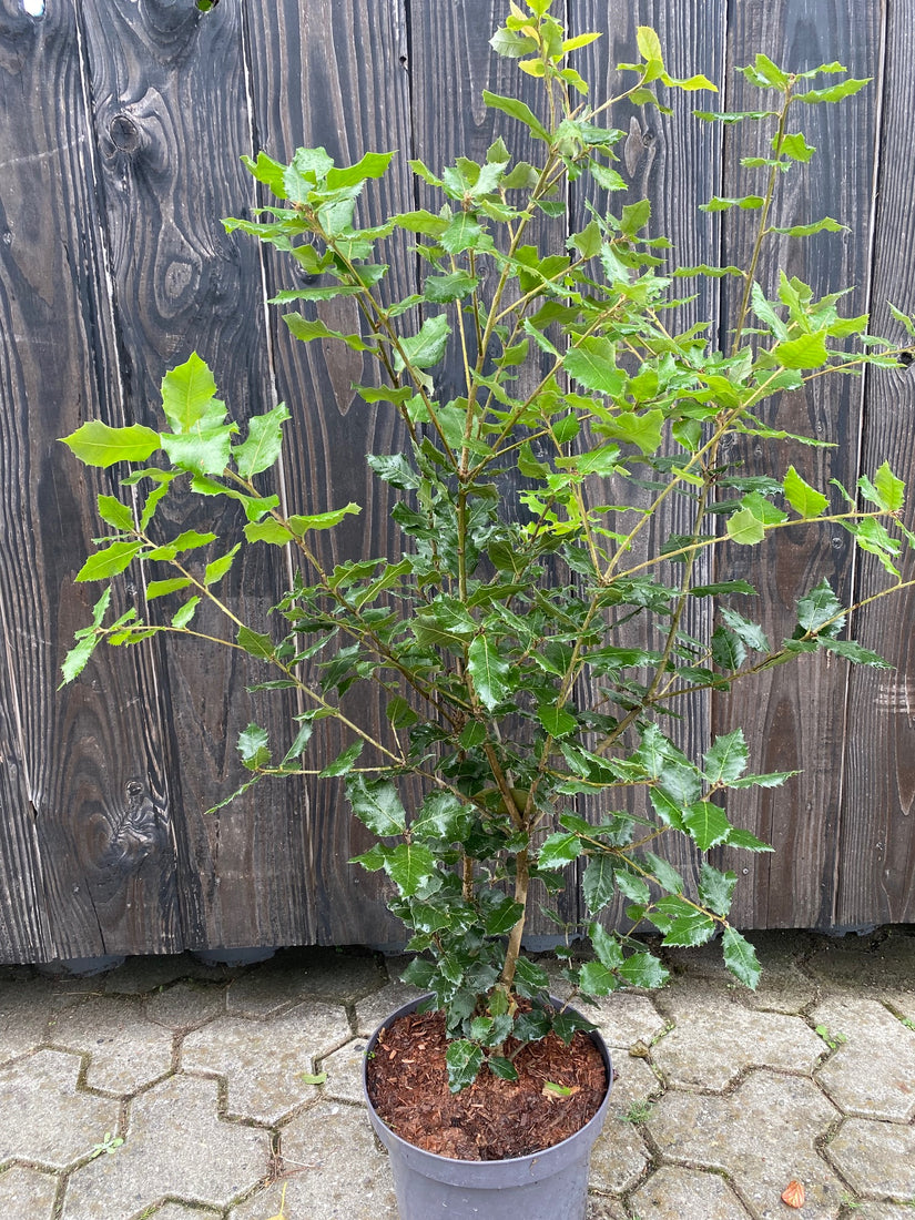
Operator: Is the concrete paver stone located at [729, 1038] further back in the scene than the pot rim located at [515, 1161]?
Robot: Yes.
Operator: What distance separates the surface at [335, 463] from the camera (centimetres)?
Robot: Approximately 133.3 cm.
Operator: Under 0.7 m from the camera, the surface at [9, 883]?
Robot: No.
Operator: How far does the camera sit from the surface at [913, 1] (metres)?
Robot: Approximately 1.263 m.
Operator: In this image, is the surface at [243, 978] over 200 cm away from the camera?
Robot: No.
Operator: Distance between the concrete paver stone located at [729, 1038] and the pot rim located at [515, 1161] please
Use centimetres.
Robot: Approximately 50.4 cm.
